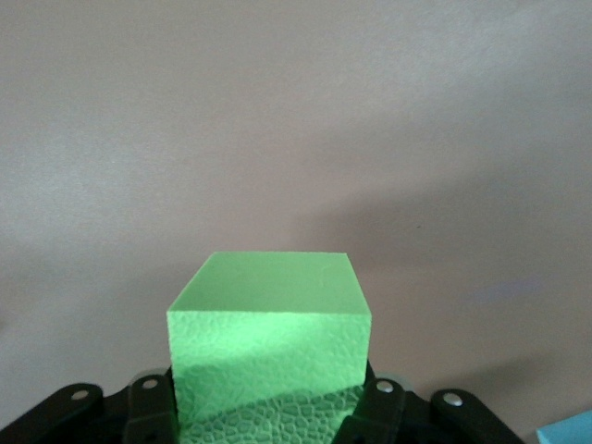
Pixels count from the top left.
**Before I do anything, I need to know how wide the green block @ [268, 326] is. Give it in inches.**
2.5 inches

